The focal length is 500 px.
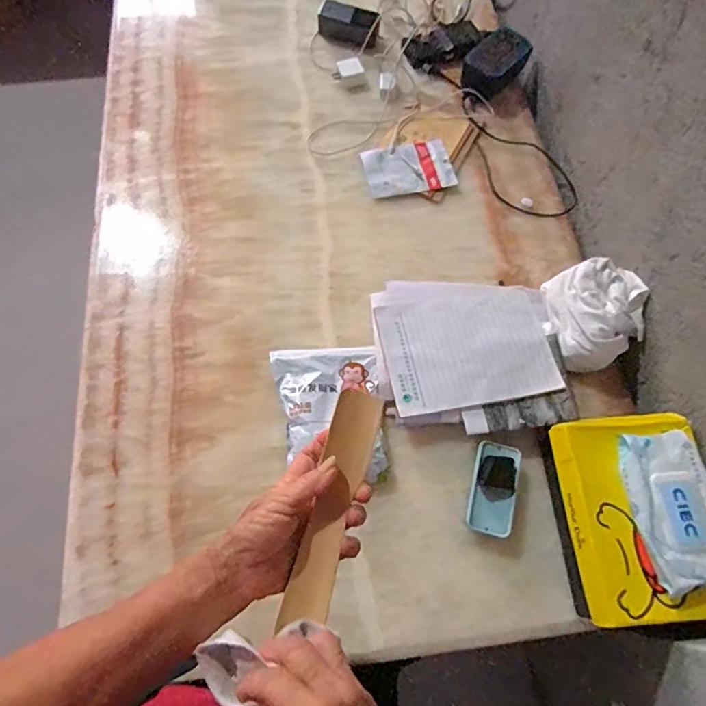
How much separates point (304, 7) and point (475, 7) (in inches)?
15.42

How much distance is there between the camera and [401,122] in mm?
1007

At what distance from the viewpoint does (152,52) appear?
41.59 inches

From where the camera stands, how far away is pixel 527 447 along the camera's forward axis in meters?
0.748

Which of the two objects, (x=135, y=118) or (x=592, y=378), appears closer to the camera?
(x=592, y=378)

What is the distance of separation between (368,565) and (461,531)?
14.2 cm

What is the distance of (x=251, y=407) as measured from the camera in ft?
2.541

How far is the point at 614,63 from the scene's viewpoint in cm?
81.1

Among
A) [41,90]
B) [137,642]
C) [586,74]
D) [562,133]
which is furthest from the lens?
[41,90]

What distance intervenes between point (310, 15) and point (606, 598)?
1.244 m

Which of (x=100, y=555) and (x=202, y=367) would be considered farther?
(x=202, y=367)

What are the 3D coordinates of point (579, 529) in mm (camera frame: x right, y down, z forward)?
(295, 230, 651)

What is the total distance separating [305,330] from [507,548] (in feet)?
1.470

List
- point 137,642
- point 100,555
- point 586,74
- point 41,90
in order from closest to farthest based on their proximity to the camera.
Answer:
point 137,642 < point 100,555 < point 586,74 < point 41,90

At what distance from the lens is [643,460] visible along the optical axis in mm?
659

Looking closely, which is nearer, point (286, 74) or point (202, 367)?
point (202, 367)

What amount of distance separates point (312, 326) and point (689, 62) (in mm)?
637

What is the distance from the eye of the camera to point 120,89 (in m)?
1.012

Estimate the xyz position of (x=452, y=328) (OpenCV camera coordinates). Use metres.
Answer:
(0.157, -0.038, 0.792)

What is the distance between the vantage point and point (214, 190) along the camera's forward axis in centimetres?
92.8

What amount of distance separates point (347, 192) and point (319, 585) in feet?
2.410

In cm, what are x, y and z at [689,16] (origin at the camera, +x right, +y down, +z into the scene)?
(44.7, -44.6, 66.4)

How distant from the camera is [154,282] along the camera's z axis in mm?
855
